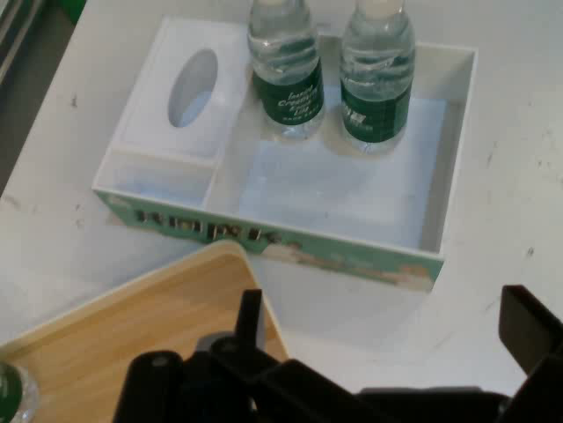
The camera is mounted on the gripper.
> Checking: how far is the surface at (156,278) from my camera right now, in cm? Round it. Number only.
50
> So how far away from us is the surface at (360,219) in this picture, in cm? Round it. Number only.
50
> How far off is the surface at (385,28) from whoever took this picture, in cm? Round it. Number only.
38
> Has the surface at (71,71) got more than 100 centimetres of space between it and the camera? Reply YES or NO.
NO
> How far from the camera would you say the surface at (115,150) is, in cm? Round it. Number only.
48
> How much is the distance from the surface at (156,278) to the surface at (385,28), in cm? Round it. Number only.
30
